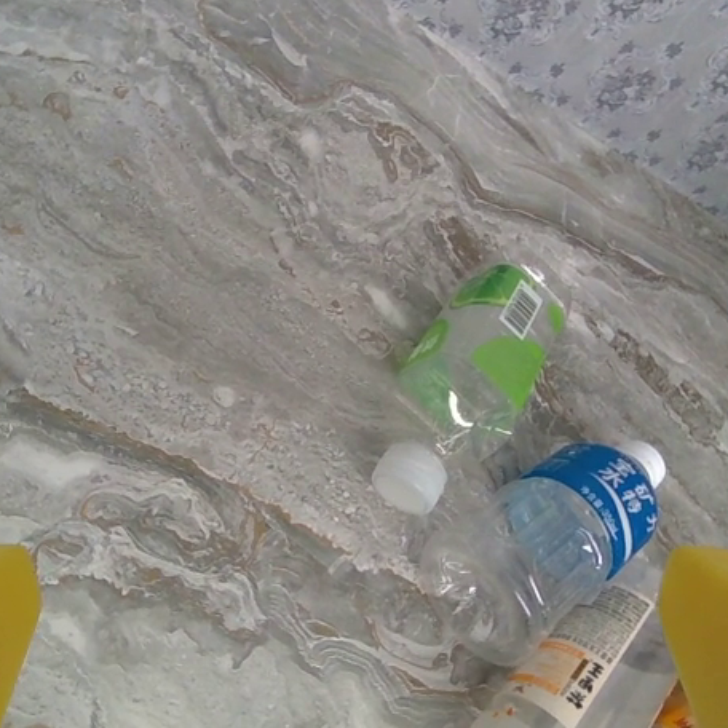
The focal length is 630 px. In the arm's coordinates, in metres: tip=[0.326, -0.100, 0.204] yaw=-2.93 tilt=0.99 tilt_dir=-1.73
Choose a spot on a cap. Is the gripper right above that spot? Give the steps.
Cap: at (411, 476)
Where the gripper would land: (115, 617)
Error right in the image ~ 0.113 m
Error up in the image ~ 0.061 m
Image right, in the arm's axes = (cos(yaw), sin(yaw)) = (cos(-2.93), sin(-2.93)) = (-0.978, -0.210)
Image up, in the arm's axes = (-sin(yaw), cos(yaw)) = (0.210, -0.978)
Move = error right * image right + error up * image up = 0.113 * (-0.978, -0.210) + 0.061 * (0.210, -0.978) = (-0.098, -0.083) m
Target = tip + move = (0.326, -0.100) + (-0.098, -0.083) = (0.228, -0.183) m
Length of the move = sqrt((-0.098)**2 + (-0.083)**2) = 0.128 m
Lined up (within 0.02 m)? 0.128 >= 0.02, so no
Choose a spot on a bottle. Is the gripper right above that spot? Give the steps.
Bottle: at (502, 575)
Where the gripper would land: (115, 617)
Error right in the image ~ 0.191 m
Error up in the image ~ 0.024 m
Image right, in the arm's axes = (cos(yaw), sin(yaw)) = (cos(-2.93), sin(-2.93)) = (-0.978, -0.210)
Image up, in the arm's axes = (-sin(yaw), cos(yaw)) = (0.210, -0.978)
Move = error right * image right + error up * image up = 0.191 * (-0.978, -0.210) + 0.024 * (0.210, -0.978) = (-0.182, -0.064) m
Target = tip + move = (0.326, -0.100) + (-0.182, -0.064) = (0.144, -0.164) m
Length of the move = sqrt((-0.182)**2 + (-0.064)**2) = 0.193 m
Lined up (within 0.02 m)? 0.193 >= 0.02, so no
